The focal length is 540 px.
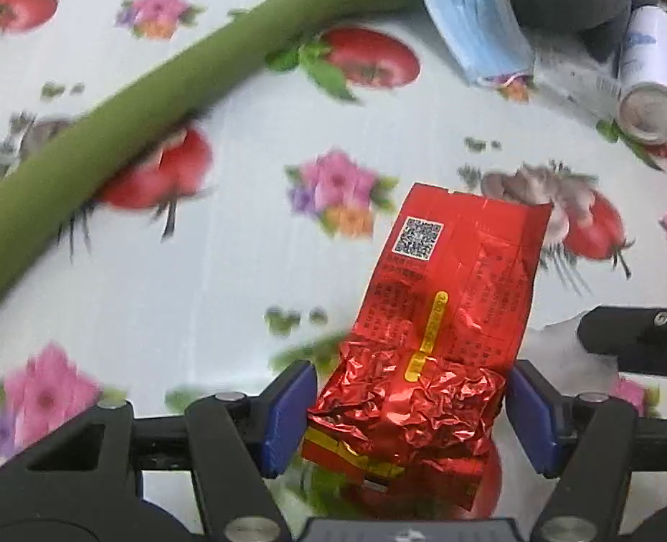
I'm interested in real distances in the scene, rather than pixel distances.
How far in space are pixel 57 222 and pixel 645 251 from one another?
12.97 inches

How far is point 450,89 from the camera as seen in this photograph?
338 mm

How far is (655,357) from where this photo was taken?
16.2cm

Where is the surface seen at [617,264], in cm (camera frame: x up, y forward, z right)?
(0.3, 28.8, 16.7)

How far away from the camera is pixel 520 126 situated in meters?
0.34

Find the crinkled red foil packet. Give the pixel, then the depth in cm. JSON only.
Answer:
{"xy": [436, 343], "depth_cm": 14.9}

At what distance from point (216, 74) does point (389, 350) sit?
192 mm

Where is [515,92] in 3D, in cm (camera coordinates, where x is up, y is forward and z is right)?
(12.9, 35.6, 12.9)

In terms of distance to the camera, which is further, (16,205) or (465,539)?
(16,205)

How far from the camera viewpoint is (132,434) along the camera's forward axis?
0.09m

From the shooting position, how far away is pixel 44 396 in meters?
0.18

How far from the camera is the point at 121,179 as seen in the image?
0.785ft

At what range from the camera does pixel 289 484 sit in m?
0.18

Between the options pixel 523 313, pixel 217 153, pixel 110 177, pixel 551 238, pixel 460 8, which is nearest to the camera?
pixel 523 313

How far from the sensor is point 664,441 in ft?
0.27

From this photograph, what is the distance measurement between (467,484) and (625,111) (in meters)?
0.35

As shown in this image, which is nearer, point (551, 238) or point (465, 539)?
point (465, 539)
